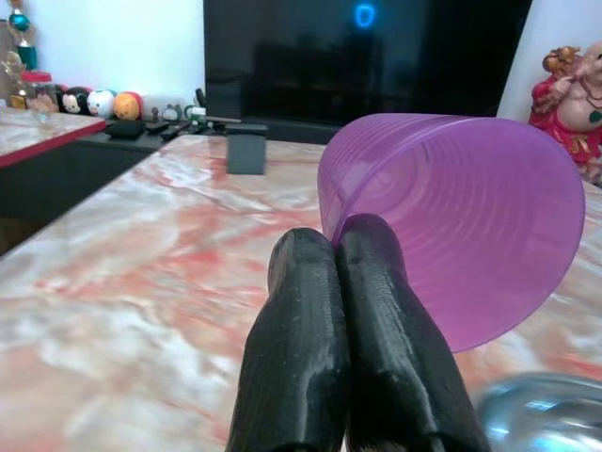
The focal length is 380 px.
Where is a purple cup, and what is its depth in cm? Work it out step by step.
Pixel: (480, 195)
Opposite edges: (361, 118), (552, 289)
Span in pixels = sqrt((552 - 361)^2 + (289 - 118)^2) = 256 px
Physical span: about 9.6 cm
Distance from the camera = focal length * physical span / span in pixels = 380 * 9.6 / 256 = 14.2 cm
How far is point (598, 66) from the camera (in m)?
1.219
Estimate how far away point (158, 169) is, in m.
0.642
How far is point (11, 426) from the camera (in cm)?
22.4
